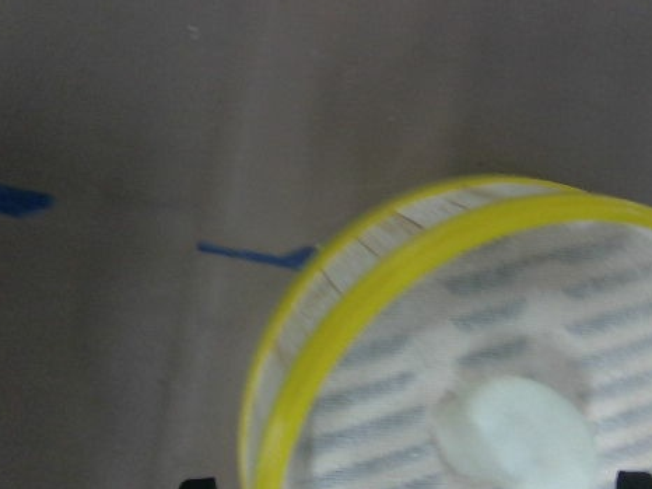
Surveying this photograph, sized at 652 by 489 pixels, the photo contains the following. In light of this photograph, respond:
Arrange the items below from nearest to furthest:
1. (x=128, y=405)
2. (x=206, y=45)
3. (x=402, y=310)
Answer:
(x=402, y=310) < (x=206, y=45) < (x=128, y=405)

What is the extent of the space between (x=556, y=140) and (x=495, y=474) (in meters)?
0.140

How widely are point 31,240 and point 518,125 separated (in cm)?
19.3

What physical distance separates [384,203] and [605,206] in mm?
88

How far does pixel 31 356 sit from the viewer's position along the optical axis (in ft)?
0.823

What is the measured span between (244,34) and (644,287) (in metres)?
0.167

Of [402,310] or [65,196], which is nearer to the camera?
[402,310]

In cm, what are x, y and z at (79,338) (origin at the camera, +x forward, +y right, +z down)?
(25.2, -9.4, 3.6)

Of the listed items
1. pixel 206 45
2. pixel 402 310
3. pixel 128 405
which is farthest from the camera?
pixel 128 405

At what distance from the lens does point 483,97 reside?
260mm

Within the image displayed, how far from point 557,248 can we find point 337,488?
0.349 feet

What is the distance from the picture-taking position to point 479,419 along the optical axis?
0.204 meters

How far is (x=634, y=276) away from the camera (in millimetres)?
215

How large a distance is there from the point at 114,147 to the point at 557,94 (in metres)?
0.176

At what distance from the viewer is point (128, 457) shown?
0.265 meters

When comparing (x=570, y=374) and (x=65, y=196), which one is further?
(x=65, y=196)

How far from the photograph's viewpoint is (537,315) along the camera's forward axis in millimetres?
213

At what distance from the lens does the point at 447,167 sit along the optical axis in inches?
10.35

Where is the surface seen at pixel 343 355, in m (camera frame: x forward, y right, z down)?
(0.200, 0.005, 0.034)

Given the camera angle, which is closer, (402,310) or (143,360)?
(402,310)

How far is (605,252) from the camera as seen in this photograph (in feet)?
0.696

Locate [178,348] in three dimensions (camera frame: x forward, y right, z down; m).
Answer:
(0.260, -0.058, 0.041)

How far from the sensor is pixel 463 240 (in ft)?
0.646
